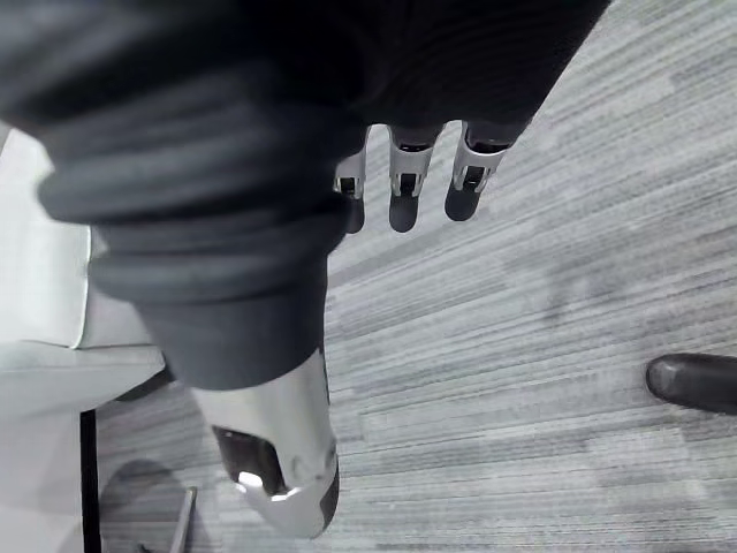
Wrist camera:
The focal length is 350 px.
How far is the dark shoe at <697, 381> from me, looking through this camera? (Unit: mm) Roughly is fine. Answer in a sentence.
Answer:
From the viewpoint of this photo, the dark shoe at <697, 381> is 421 mm away.
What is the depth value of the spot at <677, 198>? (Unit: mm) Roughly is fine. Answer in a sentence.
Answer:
The scene depth at the spot at <677, 198> is 467 mm.
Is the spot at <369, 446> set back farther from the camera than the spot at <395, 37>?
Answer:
yes
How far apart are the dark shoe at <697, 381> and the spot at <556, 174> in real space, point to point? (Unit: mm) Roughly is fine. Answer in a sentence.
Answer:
A string stretched from the dark shoe at <697, 381> to the spot at <556, 174> would measure 340 mm.
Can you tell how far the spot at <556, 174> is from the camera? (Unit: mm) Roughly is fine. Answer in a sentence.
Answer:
The spot at <556, 174> appears at a camera distance of 553 mm.
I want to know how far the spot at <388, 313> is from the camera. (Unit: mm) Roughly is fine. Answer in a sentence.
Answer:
The spot at <388, 313> has a depth from the camera of 690 mm.
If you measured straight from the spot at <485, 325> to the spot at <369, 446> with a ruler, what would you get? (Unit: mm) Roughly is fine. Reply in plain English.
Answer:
Straight-line distance, the spot at <485, 325> to the spot at <369, 446>: 328 mm.
